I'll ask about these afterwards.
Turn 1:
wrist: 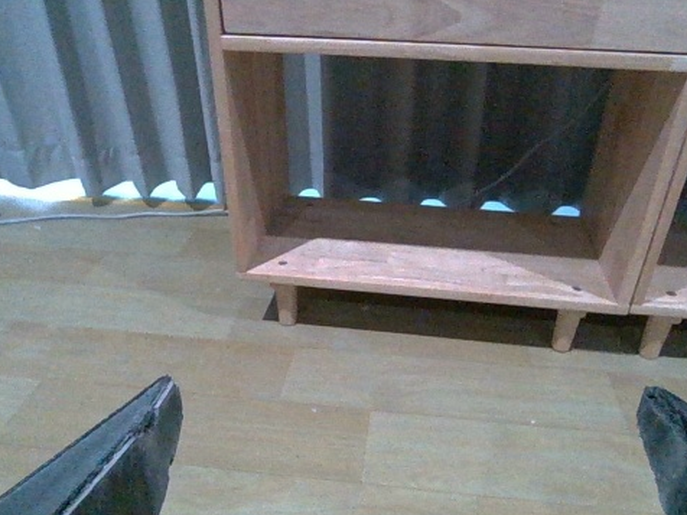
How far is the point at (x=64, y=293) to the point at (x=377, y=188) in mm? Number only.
592

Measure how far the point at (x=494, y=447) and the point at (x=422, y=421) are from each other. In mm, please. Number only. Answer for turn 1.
103

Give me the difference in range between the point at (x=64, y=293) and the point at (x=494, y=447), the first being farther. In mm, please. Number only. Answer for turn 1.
258

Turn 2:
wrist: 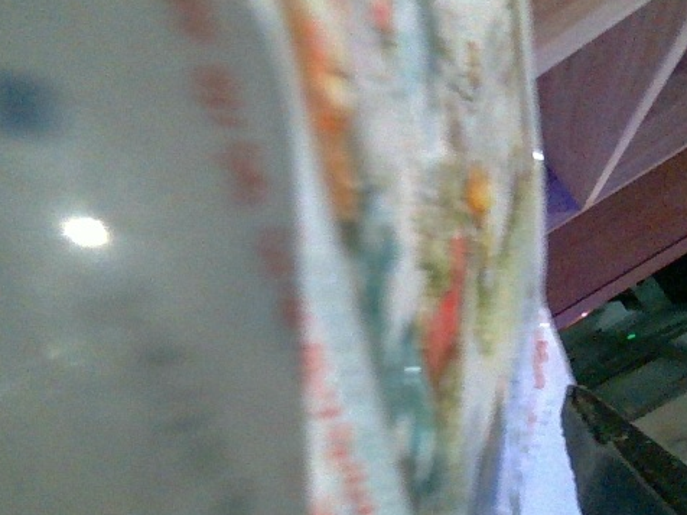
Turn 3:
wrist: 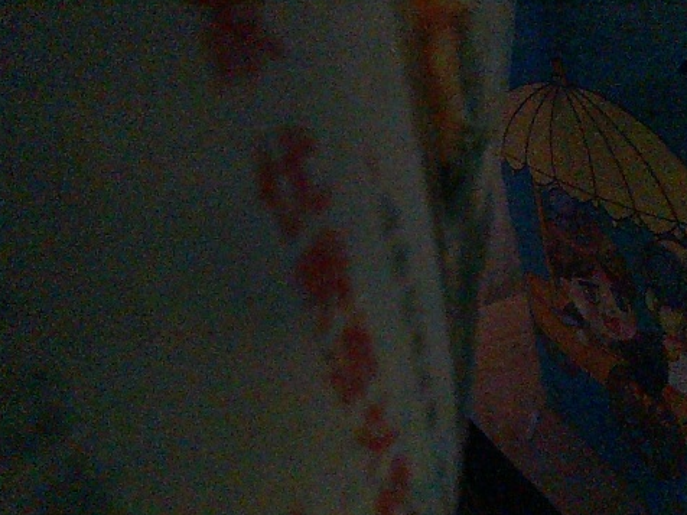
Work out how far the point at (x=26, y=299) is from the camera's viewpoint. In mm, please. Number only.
47

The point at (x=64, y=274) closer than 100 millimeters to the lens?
Yes

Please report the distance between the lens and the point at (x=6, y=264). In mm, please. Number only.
47

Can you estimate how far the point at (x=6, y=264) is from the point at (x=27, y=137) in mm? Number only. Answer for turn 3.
10

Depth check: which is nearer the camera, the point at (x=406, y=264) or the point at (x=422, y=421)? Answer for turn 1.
point at (x=422, y=421)

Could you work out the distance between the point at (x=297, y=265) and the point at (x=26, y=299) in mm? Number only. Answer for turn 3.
24

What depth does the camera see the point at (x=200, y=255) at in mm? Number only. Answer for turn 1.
1106

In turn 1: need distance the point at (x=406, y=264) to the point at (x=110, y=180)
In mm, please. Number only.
665

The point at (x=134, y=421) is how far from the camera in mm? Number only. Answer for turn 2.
70

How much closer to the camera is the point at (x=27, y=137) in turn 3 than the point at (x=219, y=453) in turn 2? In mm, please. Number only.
28

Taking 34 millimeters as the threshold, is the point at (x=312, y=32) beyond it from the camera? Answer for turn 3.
Yes

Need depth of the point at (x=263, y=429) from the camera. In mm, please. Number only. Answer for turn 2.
80

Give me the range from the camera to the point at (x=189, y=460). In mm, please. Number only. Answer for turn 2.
73

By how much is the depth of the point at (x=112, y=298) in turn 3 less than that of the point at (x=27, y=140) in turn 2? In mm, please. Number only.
20

